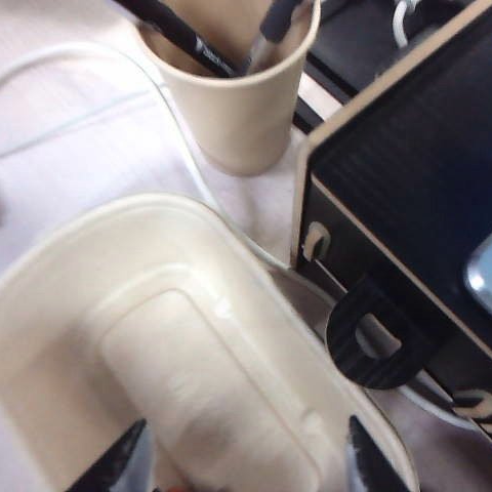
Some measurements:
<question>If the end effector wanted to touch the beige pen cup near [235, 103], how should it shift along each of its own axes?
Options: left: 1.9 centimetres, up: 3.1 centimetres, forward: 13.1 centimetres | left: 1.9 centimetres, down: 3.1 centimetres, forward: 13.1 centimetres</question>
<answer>left: 1.9 centimetres, up: 3.1 centimetres, forward: 13.1 centimetres</answer>
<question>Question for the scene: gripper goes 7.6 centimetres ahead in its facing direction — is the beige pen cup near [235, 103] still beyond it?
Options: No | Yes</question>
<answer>Yes</answer>
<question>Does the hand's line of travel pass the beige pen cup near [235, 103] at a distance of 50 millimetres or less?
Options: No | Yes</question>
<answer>Yes</answer>
